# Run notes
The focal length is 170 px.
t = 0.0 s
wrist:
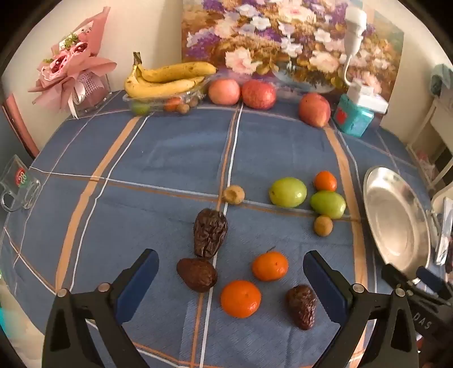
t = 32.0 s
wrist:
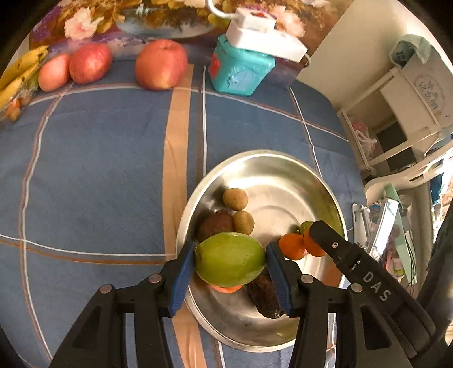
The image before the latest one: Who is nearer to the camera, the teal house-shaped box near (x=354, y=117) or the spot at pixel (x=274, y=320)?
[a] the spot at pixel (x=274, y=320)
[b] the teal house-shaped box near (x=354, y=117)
[a]
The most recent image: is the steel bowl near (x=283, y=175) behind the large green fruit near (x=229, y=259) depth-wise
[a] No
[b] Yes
[b]
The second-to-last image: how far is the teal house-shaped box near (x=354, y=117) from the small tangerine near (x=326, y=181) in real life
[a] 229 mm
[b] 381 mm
[a]
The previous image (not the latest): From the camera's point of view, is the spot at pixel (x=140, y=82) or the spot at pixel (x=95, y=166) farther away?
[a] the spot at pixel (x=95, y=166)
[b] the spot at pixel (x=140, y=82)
[b]
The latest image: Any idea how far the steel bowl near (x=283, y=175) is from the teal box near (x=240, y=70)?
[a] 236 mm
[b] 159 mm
[b]
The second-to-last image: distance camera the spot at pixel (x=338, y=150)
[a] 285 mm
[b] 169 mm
[a]
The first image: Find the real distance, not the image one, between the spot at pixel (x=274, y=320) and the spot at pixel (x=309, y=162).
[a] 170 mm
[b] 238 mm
[b]
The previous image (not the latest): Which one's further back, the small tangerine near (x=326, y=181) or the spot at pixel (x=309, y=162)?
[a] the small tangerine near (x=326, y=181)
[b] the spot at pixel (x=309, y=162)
[b]
